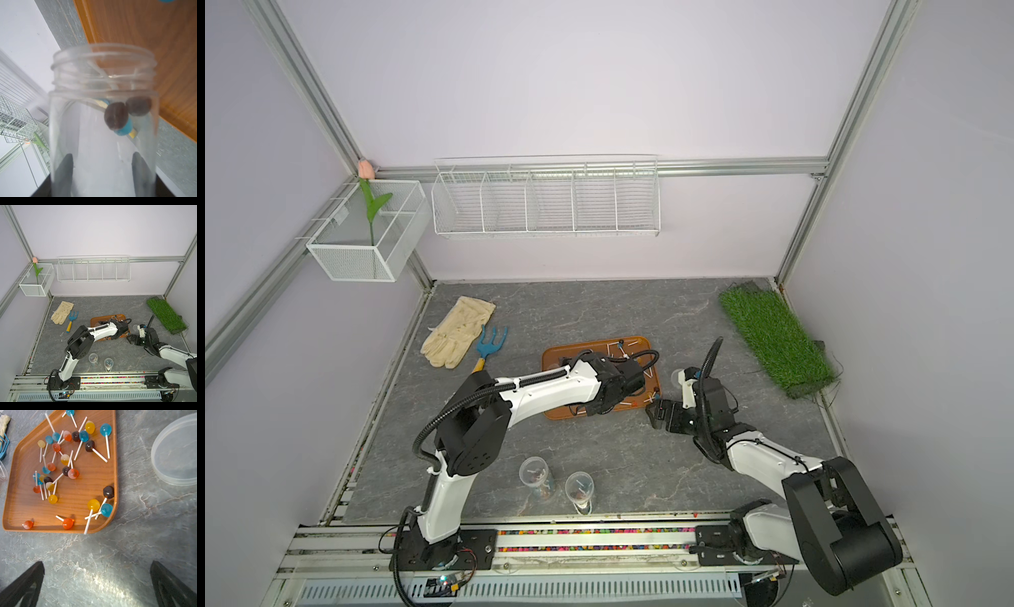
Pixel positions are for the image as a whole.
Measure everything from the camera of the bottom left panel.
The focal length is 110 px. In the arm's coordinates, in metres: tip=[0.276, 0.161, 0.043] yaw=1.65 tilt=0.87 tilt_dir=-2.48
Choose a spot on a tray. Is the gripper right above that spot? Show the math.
Tray: pixel (22, 508)
Going straight down, the gripper lands at: (112, 561)
Error right in the picture ≈ -0.218 m
Error up in the picture ≈ 0.077 m
Picture right, in the arm's axes = (cos(yaw), sin(yaw)) = (cos(1.65), sin(1.65)) = (-0.079, 0.997)
Picture up, in the arm's axes = (-sin(yaw), cos(yaw)) = (-0.997, -0.079)
Move = error right × picture right + error up × picture up = -0.218 × (-0.079, 0.997) + 0.077 × (-0.997, -0.079) = (-0.060, -0.223) m
Goal = tip + move = (0.276, 0.161) + (-0.060, -0.223) = (0.216, -0.062) m
Length of the move = √((-0.060)² + (-0.223)²) = 0.231 m
Lined up (within 0.02 m)? 0.231 ≥ 0.02, so no
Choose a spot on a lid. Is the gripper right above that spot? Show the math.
Lid: pixel (194, 449)
Going straight down, the gripper lands at: (112, 561)
Error right in the picture ≈ 0.082 m
Error up in the picture ≈ 0.096 m
Picture right, in the arm's axes = (cos(yaw), sin(yaw)) = (cos(1.65), sin(1.65)) = (-0.079, 0.997)
Picture up, in the arm's axes = (-sin(yaw), cos(yaw)) = (-0.997, -0.079)
Move = error right × picture right + error up × picture up = 0.082 × (-0.079, 0.997) + 0.096 × (-0.997, -0.079) = (-0.102, 0.074) m
Goal = tip + move = (0.276, 0.161) + (-0.102, 0.074) = (0.174, 0.235) m
Length of the move = √((-0.102)² + 0.074²) = 0.126 m
Lined up (within 0.02 m)? 0.126 ≥ 0.02, so no
